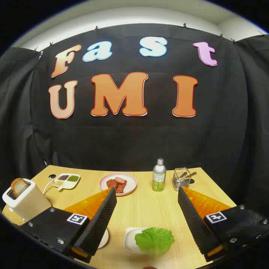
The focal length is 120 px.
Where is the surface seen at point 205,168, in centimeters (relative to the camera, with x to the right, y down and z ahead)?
(53.5, 30.0, 78.3)

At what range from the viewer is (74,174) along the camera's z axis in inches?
27.74

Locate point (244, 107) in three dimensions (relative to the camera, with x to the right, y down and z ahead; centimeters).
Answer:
(77.0, -23.8, 58.8)

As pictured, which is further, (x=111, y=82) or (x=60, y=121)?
(x=60, y=121)

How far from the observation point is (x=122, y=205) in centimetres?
45.7

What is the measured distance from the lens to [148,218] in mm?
371

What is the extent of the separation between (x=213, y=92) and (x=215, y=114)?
183 mm

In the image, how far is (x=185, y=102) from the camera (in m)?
0.700

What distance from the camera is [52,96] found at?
2.620 ft

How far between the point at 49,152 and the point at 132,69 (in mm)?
1066

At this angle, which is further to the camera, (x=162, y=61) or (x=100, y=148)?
(x=100, y=148)

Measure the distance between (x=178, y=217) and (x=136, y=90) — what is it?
79.4 cm

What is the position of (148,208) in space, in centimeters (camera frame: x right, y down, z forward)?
(4.9, 36.5, 43.1)

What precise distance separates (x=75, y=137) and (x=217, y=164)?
3.622ft

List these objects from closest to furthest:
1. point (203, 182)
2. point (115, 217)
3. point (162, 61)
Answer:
point (115, 217) → point (203, 182) → point (162, 61)

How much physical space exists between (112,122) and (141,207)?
59.8 cm

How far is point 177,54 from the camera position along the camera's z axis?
0.609 metres

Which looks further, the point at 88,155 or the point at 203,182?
the point at 88,155

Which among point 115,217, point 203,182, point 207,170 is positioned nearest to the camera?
point 115,217

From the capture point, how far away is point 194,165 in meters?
0.799

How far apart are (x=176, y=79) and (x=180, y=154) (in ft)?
1.913

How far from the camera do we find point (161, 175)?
0.523m

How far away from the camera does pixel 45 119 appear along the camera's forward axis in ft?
2.873
